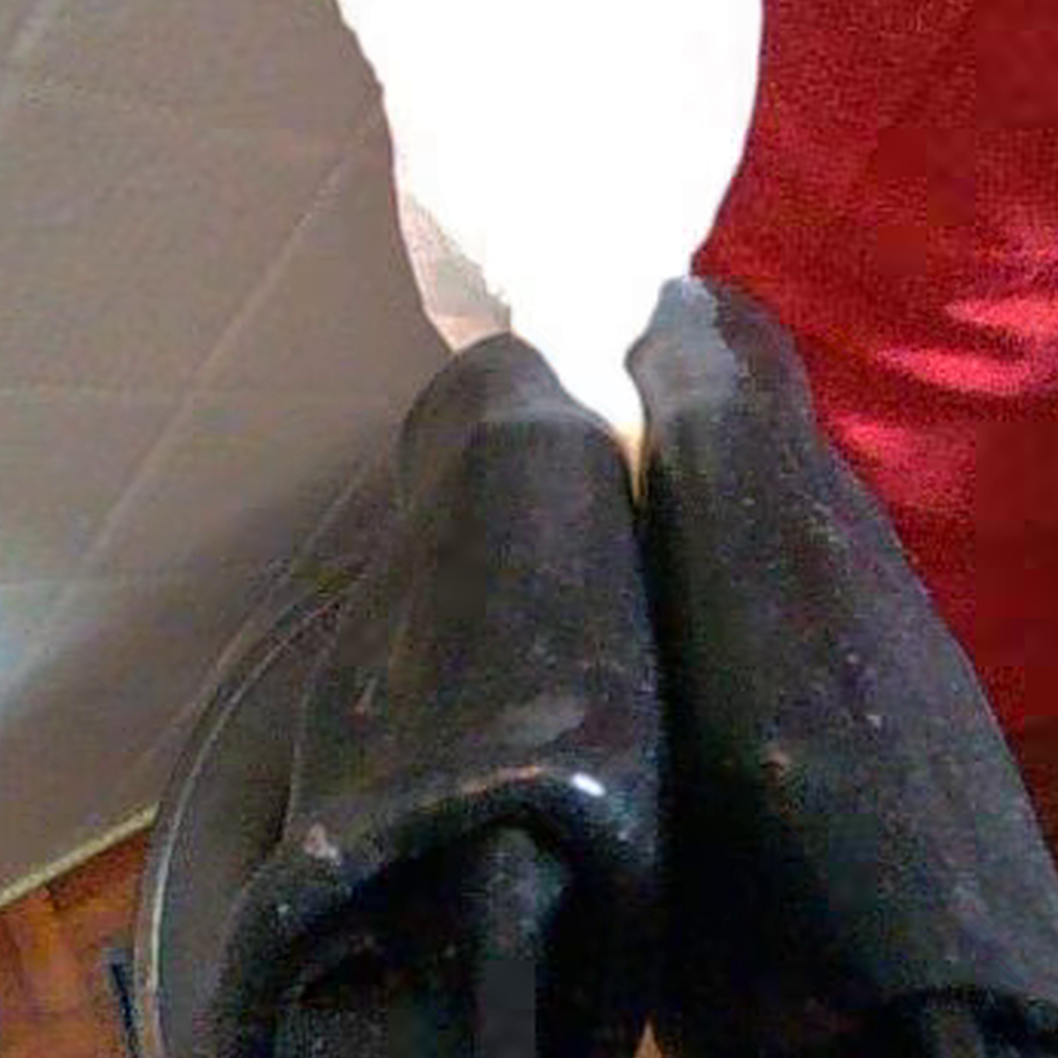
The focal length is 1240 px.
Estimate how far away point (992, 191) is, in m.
0.248
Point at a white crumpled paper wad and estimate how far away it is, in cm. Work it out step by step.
Pixel: (570, 29)
Opposite edges: (358, 46), (755, 98)
Apparent size = √((755 - 358)² + (98 - 46)²) = 400 px
True size ≈ 3.3 cm
Distance = focal length · true size / apparent size = 1240 · 3.3 / 400 = 10.2 cm
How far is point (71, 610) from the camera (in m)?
0.471
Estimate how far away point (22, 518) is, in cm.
40.9
